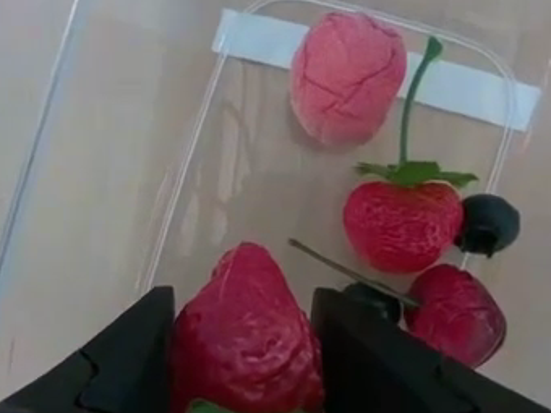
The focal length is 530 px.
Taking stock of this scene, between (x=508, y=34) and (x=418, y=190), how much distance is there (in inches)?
2.07

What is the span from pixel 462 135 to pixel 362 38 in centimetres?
4.6

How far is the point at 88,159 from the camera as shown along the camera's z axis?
14.1 cm

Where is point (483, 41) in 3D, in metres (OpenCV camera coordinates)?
(0.053, -0.043, 0.147)

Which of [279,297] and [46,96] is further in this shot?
[46,96]

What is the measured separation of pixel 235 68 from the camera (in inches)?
5.66

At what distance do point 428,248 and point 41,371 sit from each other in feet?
0.355

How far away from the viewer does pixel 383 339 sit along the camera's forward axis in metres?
0.082

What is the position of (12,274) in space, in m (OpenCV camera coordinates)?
(-0.075, 0.019, 0.140)

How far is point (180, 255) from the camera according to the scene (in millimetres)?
142

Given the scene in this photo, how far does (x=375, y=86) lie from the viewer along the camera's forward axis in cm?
11.7

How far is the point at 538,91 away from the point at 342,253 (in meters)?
0.066

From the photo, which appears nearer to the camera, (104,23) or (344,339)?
(344,339)

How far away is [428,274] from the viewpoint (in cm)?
13.5

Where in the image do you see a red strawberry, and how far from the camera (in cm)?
[245, 334], 8.7 cm

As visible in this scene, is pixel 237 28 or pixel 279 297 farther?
pixel 237 28

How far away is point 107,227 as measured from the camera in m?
0.141

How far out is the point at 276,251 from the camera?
5.63 inches
